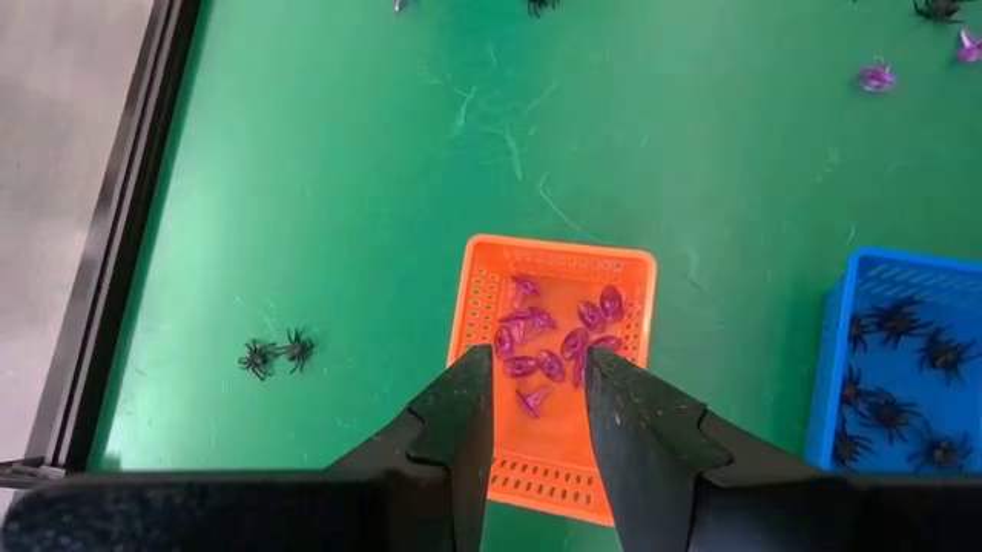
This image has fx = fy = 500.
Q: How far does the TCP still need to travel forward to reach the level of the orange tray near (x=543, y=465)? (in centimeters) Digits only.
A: 16.8
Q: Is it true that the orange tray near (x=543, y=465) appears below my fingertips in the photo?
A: yes
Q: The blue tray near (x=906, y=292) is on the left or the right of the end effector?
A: right
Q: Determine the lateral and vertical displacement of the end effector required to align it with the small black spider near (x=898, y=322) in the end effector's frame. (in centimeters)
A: right by 23.2, down by 7.0
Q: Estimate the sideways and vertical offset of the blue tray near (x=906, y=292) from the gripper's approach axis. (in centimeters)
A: right by 23.0, down by 4.9
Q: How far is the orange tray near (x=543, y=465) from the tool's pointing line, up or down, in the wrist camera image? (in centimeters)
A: down by 16.9
